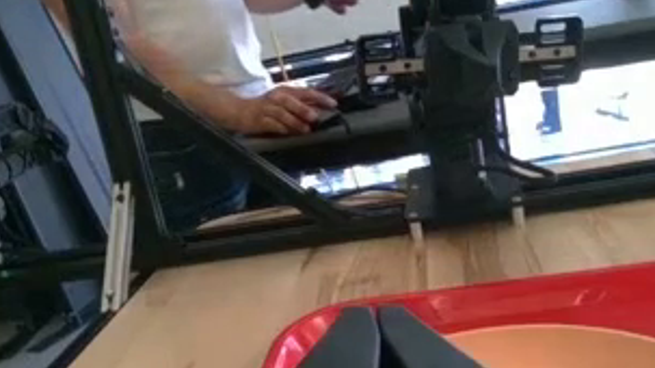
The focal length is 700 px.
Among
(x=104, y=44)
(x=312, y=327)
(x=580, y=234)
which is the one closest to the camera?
(x=312, y=327)

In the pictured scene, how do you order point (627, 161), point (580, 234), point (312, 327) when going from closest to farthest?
point (312, 327), point (580, 234), point (627, 161)

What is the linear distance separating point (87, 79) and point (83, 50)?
0.031 metres

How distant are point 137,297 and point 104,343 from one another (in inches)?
4.02

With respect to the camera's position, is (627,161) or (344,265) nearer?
(344,265)

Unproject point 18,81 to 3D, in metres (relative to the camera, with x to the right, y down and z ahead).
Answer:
(-1.349, -0.447, 3.043)

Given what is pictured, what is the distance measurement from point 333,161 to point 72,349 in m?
0.542

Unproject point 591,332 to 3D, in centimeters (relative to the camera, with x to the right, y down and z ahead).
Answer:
(15.6, 8.8, 41.6)

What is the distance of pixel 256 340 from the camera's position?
0.578m

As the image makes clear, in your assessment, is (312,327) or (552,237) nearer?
(312,327)

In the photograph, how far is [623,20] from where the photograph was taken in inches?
39.61

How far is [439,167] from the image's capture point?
2.497 feet

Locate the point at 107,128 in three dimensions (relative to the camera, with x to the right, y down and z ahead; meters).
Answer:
(-0.247, -0.061, 0.783)

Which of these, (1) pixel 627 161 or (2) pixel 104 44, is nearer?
(2) pixel 104 44

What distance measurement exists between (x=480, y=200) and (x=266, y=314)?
0.268 meters

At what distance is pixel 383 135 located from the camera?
41.45 inches

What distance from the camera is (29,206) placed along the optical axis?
114.26 inches

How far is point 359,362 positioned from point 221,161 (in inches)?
28.59

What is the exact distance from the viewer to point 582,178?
788 mm

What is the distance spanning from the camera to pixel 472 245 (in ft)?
2.290

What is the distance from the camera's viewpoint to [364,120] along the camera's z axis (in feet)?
3.575

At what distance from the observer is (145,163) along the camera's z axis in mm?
798

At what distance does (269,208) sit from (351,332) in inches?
30.61
